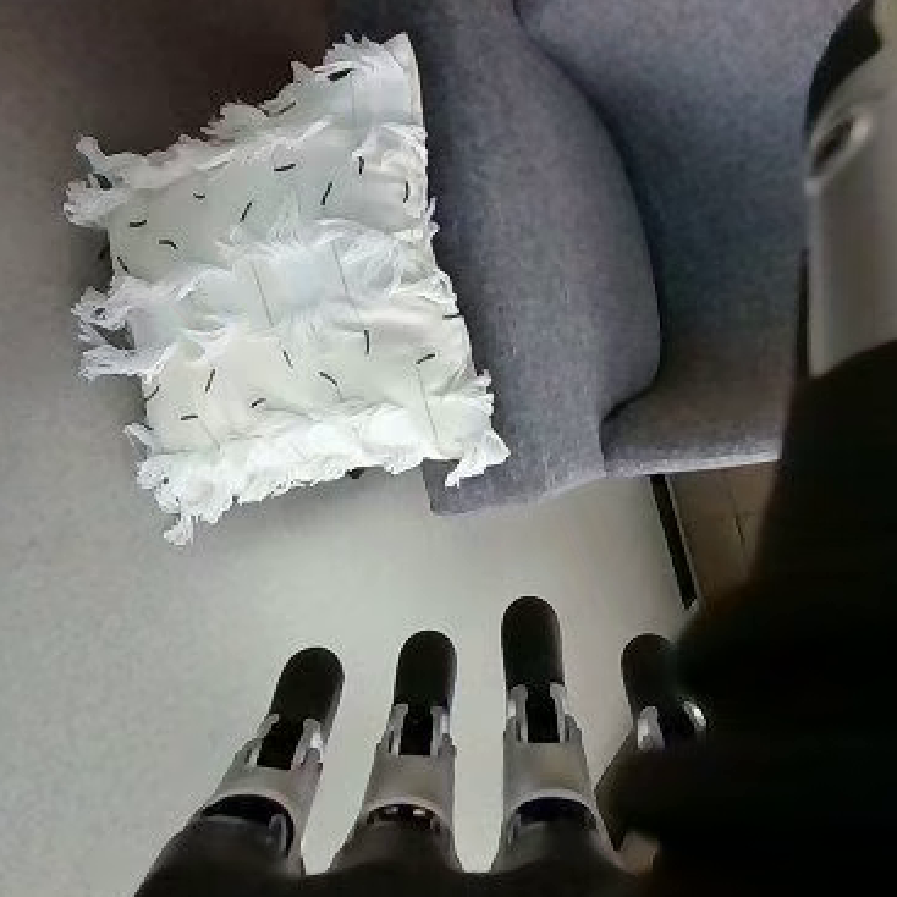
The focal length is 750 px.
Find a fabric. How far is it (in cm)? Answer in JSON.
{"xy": [299, 350], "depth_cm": 71.1}
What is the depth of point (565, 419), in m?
0.87
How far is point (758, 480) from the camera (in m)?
2.14
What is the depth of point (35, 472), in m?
0.73
